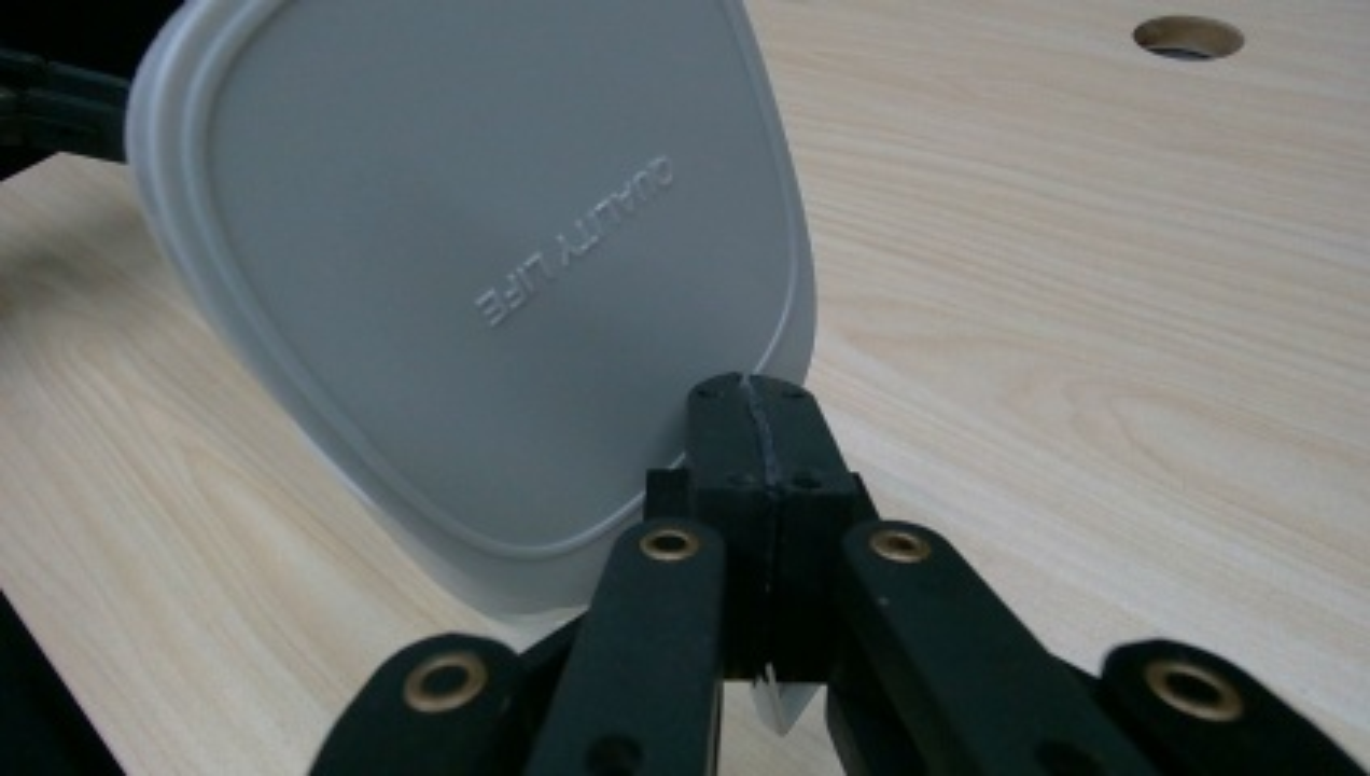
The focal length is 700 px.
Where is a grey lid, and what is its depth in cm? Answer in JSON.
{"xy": [486, 276], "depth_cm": 8.4}
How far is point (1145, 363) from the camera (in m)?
0.24
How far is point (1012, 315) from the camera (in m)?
0.26
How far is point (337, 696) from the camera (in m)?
0.20
